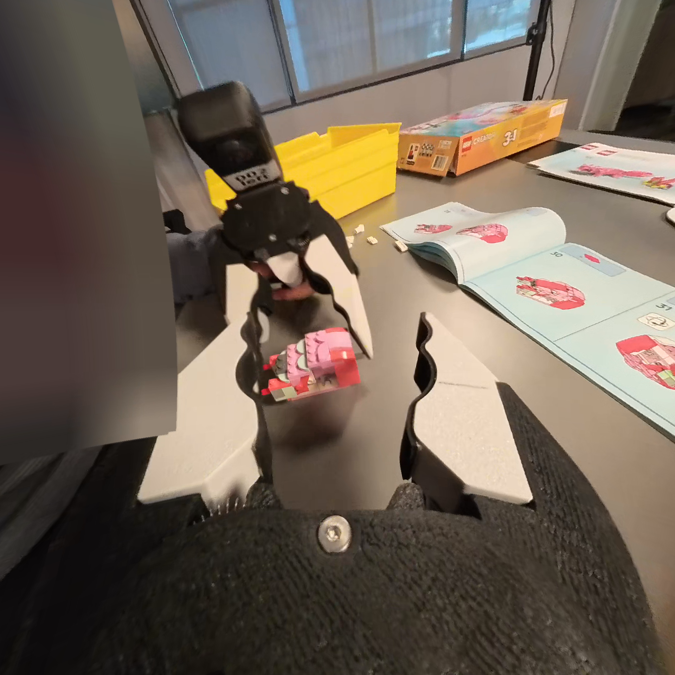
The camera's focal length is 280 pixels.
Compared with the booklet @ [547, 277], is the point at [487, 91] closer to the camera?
Nope.
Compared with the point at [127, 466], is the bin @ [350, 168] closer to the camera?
Nope.
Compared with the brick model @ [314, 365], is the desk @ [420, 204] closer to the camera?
Nope.
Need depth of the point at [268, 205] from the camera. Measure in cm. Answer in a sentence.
From the viewpoint of this photo, the point at [268, 205] is 22.9cm away.
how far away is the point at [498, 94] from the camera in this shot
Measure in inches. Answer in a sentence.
The point at [498, 94] lies at roughly 107.0in from the camera.
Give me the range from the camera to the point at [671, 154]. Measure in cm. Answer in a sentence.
The z-distance from the camera to the point at [671, 154] is 40.0cm.
